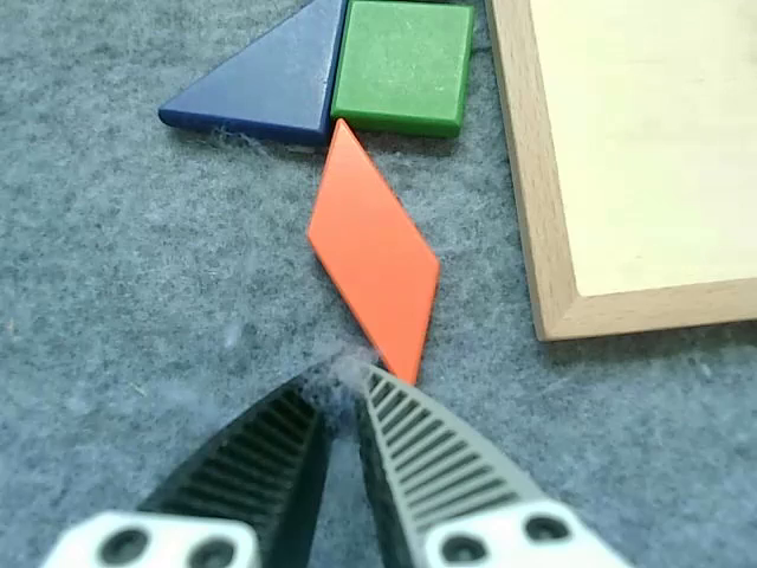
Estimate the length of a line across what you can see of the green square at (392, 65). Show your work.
Physical span ≈ 3.4 cm
Edge pixels: (339, 60), (468, 73)
Apparent span = √((468 − 339)² + (73 − 60)²) = 130 px
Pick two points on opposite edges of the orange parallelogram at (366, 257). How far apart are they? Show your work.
Physical span ≈ 2.5 cm
Edge pixels: (332, 279), (416, 226)
Apparent span = √((416 − 332)² + (279 − 226)²) = 99 px
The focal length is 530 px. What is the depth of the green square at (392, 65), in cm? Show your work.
Depth = focal length × physical span / apparent span = 530 × 3.4 / 130 = 13.9 cm
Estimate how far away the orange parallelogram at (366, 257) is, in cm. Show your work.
Depth = focal length × physical span / apparent span = 530 × 2.5 / 99 = 13.4 cm
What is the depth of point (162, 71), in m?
0.154
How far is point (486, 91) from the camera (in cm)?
14.7
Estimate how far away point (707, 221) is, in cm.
13.4
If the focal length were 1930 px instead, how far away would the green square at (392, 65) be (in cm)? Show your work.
Depth = focal length × physical span / apparent span = 1930 × 3.4 / 130 = 50.5 cm
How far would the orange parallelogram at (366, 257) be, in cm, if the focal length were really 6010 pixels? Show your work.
Depth = focal length × physical span / apparent span = 6010 × 2.5 / 99 = 151.8 cm
